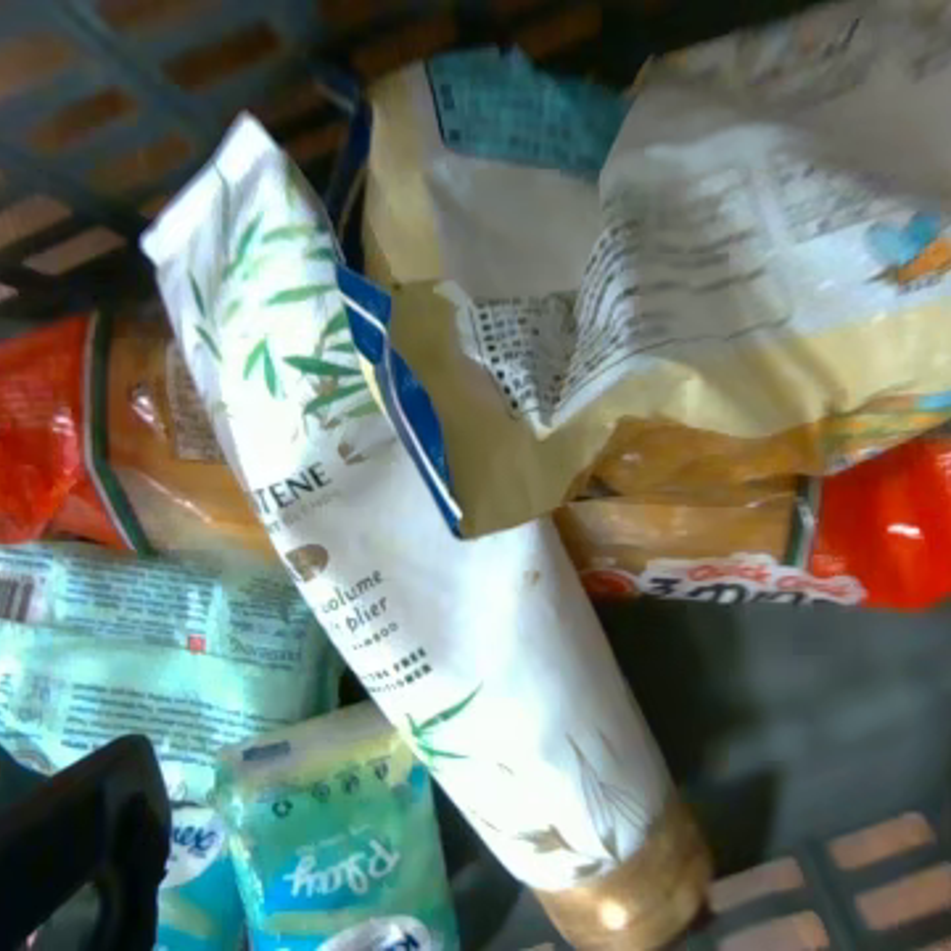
Tapping the mint wipes packet at pixel [323, 791] on its left edge sends it which way, toward the centre or away from the centre of the image?

toward the centre

If detections are sorted by top-left-origin y in descending order, which comes first, the Pantene tube or the mint wipes packet at pixel [323, 791]?

the mint wipes packet

